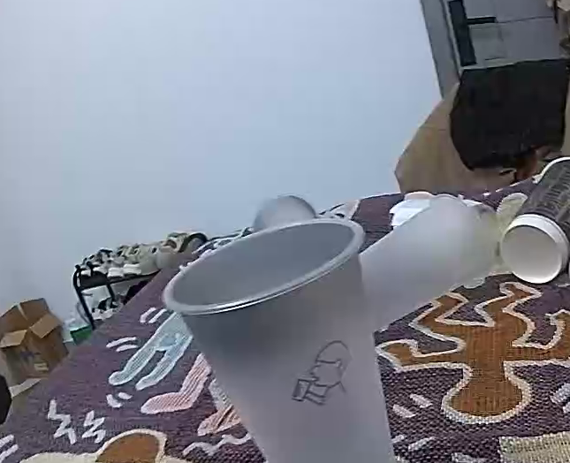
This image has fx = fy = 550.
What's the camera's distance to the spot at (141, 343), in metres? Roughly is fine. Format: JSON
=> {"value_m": 0.6}
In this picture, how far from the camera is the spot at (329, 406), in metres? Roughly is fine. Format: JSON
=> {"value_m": 0.2}
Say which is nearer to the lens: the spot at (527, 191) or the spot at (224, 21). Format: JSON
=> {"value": "spot at (527, 191)"}
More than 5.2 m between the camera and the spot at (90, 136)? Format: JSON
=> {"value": false}
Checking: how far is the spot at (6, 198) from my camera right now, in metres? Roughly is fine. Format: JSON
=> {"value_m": 2.5}
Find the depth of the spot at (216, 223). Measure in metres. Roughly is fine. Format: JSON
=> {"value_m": 2.2}
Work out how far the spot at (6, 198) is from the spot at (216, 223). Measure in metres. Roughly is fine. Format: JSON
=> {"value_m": 1.2}
